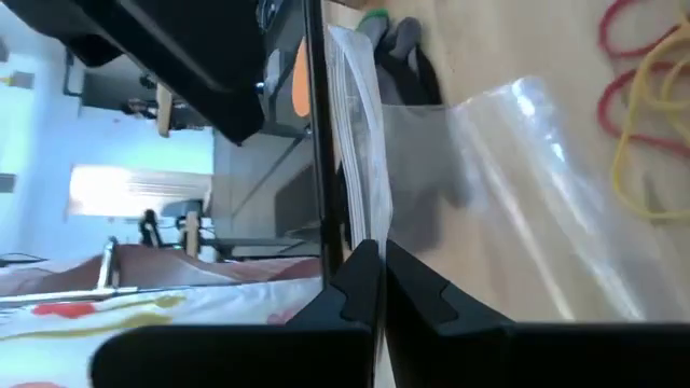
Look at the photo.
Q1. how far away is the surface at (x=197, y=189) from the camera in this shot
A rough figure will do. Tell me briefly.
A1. 4.3 metres.

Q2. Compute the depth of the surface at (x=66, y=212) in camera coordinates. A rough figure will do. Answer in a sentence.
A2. It's roughly 3.7 metres from the lens.

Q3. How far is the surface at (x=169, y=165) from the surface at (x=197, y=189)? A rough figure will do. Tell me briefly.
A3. ~0.4 metres

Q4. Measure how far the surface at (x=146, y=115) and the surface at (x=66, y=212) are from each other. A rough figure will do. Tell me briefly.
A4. Just about 1.3 metres.

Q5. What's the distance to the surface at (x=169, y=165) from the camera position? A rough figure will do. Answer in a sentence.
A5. It's roughly 4.2 metres from the lens.

